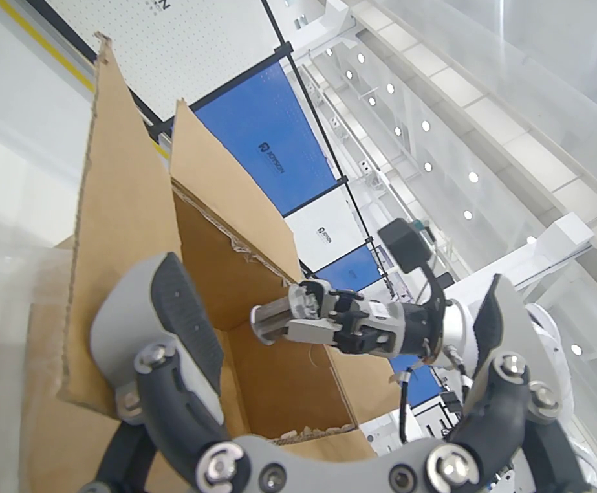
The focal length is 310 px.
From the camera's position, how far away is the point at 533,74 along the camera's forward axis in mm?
5159

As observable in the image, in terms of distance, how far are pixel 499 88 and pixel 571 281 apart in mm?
4321

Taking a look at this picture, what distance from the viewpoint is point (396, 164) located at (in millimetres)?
8772

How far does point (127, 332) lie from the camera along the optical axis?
0.085 meters

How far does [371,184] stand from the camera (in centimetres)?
887.6

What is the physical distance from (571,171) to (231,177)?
7.147 metres

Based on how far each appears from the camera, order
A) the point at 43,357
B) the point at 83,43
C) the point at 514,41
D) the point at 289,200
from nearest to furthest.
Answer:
1. the point at 43,357
2. the point at 83,43
3. the point at 289,200
4. the point at 514,41

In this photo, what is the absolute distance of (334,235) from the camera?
3988mm

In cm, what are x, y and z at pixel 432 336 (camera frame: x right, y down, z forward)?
(13.6, 9.2, 29.8)

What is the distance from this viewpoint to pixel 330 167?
10.122 feet

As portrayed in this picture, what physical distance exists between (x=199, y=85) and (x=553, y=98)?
618.3 centimetres

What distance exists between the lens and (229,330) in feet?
1.782

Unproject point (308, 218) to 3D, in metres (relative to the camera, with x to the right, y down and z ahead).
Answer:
(0.120, -0.323, 3.599)

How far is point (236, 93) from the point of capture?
2327 millimetres

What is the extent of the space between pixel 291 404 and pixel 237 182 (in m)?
0.319

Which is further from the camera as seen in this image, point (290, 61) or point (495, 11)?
point (495, 11)

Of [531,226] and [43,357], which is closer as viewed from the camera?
[43,357]

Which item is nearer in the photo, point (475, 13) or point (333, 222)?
point (333, 222)

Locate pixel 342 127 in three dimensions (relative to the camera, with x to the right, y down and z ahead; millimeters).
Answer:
(1336, -3599, 9414)

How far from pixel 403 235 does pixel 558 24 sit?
6676mm

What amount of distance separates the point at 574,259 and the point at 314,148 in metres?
5.722

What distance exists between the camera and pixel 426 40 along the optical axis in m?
7.165

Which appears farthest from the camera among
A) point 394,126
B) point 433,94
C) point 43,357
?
point 394,126
